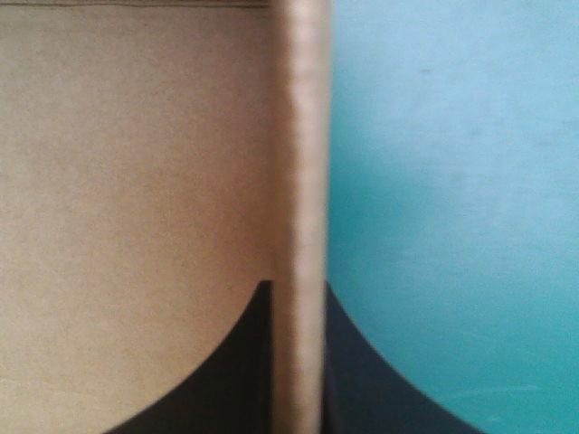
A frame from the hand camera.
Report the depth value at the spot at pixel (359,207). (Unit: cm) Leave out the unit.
15.7
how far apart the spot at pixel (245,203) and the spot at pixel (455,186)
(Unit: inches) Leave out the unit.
2.8
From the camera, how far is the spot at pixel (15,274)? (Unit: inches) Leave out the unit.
6.4
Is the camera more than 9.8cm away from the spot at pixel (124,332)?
yes
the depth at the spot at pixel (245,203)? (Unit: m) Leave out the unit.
0.149
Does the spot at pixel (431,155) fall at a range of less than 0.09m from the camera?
no
